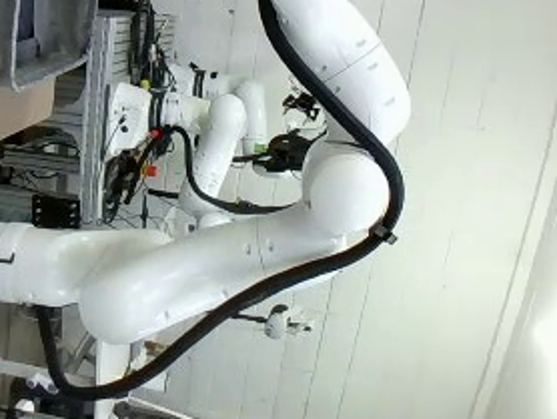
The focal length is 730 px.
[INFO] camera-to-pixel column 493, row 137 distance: 3.82 m
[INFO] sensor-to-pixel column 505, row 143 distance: 3.82 m
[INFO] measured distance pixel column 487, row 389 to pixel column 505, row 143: 1.46 m
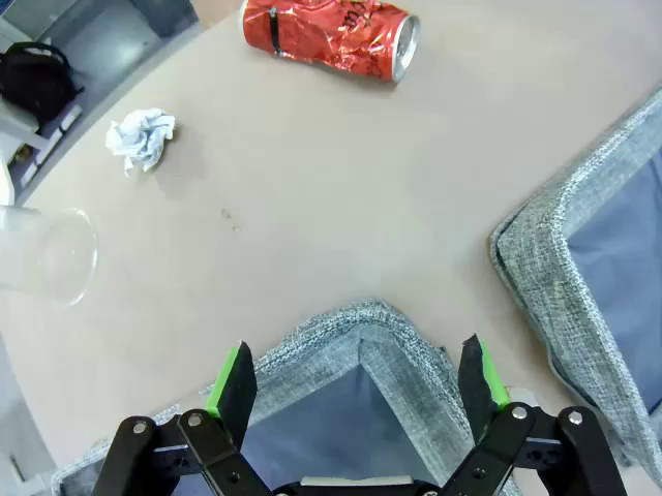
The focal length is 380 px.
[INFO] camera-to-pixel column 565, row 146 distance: 0.23 m
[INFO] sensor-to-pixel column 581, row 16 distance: 0.23 m
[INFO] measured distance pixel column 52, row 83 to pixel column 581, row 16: 1.85 m
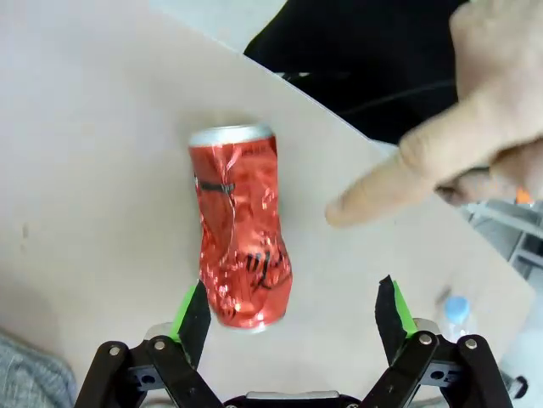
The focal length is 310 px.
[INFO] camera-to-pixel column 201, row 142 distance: 0.16 m
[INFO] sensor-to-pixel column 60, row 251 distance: 0.18 m
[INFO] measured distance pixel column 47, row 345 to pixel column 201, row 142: 0.21 m
